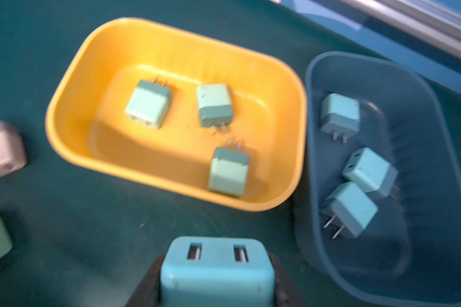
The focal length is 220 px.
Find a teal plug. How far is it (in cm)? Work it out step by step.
Pixel: (215, 109)
Opposite edges: (213, 84), (216, 126)
Size in the image = √((216 - 213)² + (126 - 84)²) = 42 px
True size ≈ 5.0 cm
Depth = focal length × true size / size in the image = 220 × 5.0 / 42 = 26.2 cm
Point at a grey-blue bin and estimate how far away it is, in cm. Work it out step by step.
Pixel: (413, 263)
Opposite edges: (383, 304), (406, 69)
Size in the image = √((406 - 383)² + (304 - 69)²) = 236 px
True size ≈ 25.4 cm
Depth = focal length × true size / size in the image = 220 × 25.4 / 236 = 23.7 cm
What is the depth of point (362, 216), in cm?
24.0
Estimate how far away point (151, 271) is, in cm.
8.5
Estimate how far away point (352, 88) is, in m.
0.304
